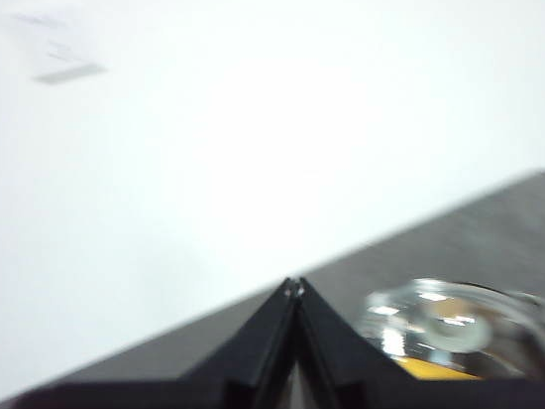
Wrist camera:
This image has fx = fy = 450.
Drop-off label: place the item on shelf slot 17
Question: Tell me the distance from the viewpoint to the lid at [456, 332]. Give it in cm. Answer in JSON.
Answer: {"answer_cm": 46.7}

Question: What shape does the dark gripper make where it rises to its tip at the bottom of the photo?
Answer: A pointed triangle

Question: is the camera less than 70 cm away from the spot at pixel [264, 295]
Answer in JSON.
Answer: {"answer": false}

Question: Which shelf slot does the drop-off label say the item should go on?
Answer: Slot 17

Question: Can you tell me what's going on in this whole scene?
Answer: A tilted, blurry view shows a dark gripper in front of a grey surface, with a bright white area behind it. On the lower right sits a shiny, see-through rounded object with something yellow by it. A pale, blurry shape also shows in the top left corner.

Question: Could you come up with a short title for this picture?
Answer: Tilted View Past a Dark Gripper

